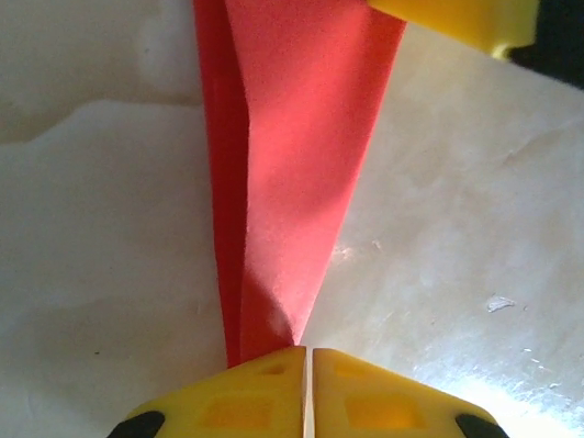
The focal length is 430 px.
Operator: I'd like the distance from the camera to the spot at pixel column 112, row 47. (in millimetres) Leave out the unit.
Robot: 67
Operator: How far is the paper plane at column 287, row 142 from me, looking through this camera? (in millimetres) Leave out the unit.
Robot: 82
Operator: Judge whether the spot at pixel column 329, row 98 lies more than 100 millimetres away from the camera. Yes or no?
Robot: No.
